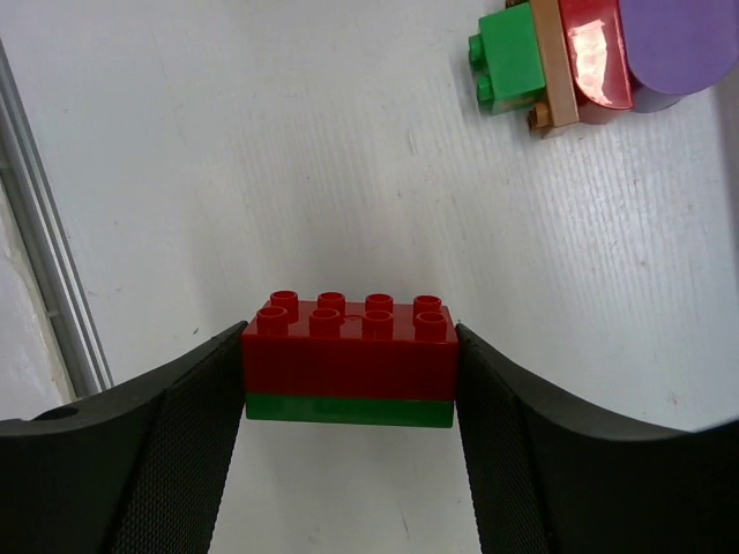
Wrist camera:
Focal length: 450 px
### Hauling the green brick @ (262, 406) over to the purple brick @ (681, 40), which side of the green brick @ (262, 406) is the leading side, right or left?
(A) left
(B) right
(B)

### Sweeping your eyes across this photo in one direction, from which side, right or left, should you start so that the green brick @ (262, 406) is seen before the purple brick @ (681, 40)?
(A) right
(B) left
(B)

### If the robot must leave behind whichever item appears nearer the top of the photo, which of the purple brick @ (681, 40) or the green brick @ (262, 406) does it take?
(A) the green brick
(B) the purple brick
(A)

